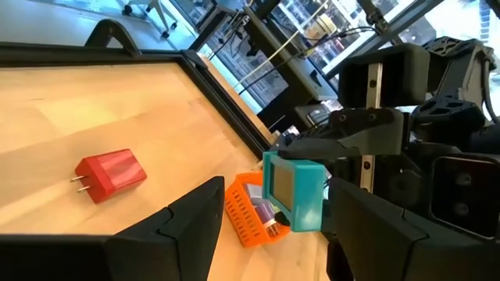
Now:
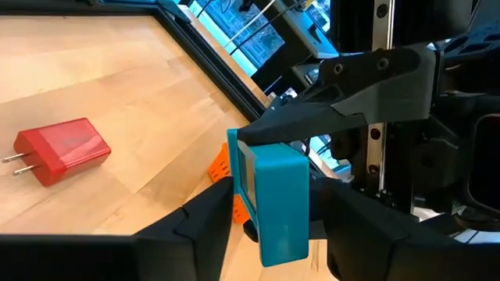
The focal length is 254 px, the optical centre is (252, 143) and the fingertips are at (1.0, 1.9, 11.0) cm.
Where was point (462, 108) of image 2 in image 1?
[425, 151]
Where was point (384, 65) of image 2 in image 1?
[373, 118]
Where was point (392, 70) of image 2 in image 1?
[377, 122]
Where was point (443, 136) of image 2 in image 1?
[412, 168]
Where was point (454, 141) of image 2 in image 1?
[418, 172]
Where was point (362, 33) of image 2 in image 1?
[360, 97]
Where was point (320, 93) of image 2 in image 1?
[330, 133]
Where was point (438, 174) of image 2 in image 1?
[408, 195]
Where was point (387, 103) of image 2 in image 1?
[374, 142]
